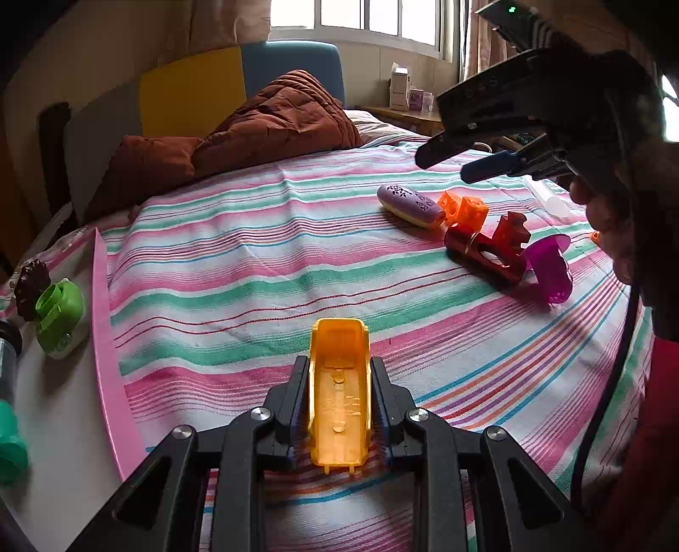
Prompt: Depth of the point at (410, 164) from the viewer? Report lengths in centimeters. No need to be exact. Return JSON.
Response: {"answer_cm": 37}

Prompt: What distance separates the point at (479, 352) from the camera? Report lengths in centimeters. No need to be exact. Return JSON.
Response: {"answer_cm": 13}

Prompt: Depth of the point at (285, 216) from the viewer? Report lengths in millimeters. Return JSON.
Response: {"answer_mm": 239}

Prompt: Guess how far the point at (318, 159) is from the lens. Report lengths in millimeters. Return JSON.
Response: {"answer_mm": 373}

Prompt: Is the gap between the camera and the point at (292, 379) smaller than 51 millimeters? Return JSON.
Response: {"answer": false}

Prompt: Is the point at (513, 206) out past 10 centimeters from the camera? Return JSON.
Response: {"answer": true}

